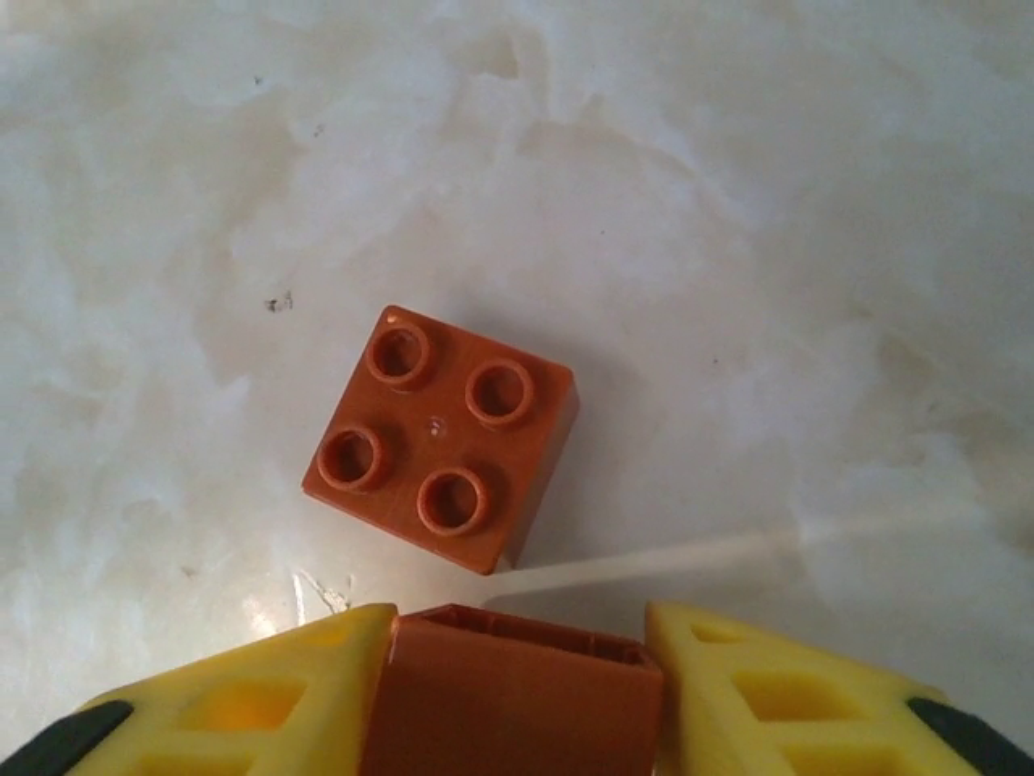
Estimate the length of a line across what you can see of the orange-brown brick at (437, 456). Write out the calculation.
Actual size ≈ 3.1 cm
Endpoints: (402, 537), (489, 340)
Size in the image = √((489 − 402)² + (537 − 340)²) = 215 px
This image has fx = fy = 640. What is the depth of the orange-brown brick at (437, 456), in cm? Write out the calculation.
Depth = focal length × actual size ÷ size in the image = 640 × 3.1 ÷ 215 = 9.2 cm
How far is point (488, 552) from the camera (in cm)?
8.7
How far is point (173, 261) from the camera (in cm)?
13.0
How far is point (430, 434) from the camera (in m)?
0.091
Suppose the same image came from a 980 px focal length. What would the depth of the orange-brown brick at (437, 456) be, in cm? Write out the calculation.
Depth = focal length × actual size ÷ size in the image = 980 × 3.1 ÷ 215 = 14.1 cm
